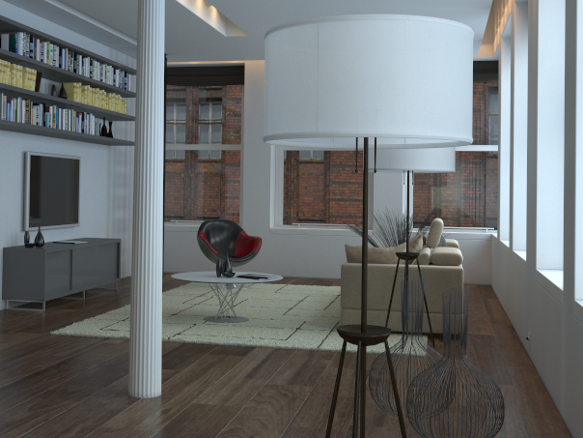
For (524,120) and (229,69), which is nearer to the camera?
(524,120)

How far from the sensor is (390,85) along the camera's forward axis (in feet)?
8.42

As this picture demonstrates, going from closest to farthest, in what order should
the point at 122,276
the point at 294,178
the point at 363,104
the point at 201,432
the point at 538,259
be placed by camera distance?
the point at 363,104 < the point at 201,432 < the point at 538,259 < the point at 122,276 < the point at 294,178

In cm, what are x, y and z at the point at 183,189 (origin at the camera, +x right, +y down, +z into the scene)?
(-159, -43, 1254)

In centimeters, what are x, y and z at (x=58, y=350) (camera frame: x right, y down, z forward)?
(-171, 96, 624)

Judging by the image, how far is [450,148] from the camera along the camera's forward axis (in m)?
6.43

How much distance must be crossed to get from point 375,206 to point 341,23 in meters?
9.23

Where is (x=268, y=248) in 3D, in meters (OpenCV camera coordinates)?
(-0.32, 0.40, 12.00)

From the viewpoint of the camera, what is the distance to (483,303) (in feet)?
31.6

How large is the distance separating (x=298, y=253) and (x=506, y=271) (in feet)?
12.1

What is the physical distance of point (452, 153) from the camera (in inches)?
255

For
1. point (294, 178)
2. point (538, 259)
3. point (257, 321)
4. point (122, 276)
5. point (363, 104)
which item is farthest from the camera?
point (294, 178)

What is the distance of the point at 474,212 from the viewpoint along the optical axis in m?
11.8

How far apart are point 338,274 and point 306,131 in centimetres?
929

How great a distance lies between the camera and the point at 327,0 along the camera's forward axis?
8022mm

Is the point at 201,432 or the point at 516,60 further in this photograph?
the point at 516,60

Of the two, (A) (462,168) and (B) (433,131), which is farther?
(A) (462,168)

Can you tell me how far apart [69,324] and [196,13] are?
11.3 feet

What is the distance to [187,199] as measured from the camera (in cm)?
1253

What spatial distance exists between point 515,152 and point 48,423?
533cm

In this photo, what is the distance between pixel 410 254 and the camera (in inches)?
259

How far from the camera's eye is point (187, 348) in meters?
6.46

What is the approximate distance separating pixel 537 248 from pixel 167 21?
15.8 ft
